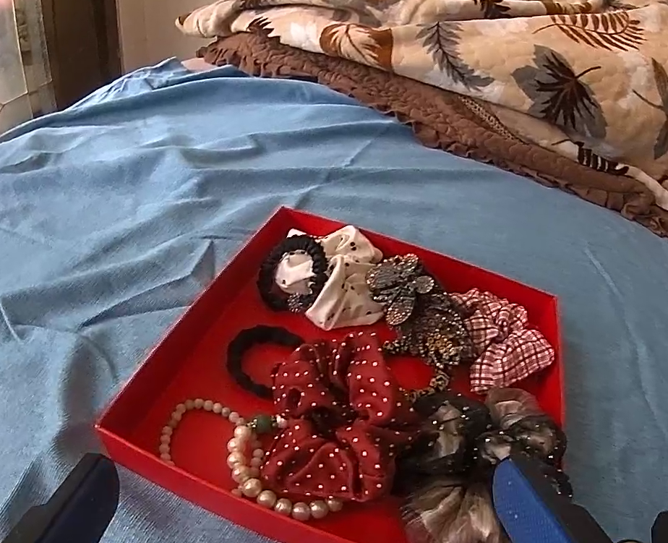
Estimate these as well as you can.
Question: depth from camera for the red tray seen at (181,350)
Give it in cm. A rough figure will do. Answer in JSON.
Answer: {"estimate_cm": 26}

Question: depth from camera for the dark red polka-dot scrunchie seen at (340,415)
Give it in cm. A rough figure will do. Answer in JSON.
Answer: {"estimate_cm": 21}

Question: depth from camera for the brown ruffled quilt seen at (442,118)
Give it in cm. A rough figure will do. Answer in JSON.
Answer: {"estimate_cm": 61}

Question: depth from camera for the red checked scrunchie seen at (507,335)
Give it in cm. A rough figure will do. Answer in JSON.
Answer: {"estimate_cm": 29}

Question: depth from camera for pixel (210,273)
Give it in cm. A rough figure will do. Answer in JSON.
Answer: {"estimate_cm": 34}

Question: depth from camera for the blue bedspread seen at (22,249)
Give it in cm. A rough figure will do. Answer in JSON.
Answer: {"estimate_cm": 34}

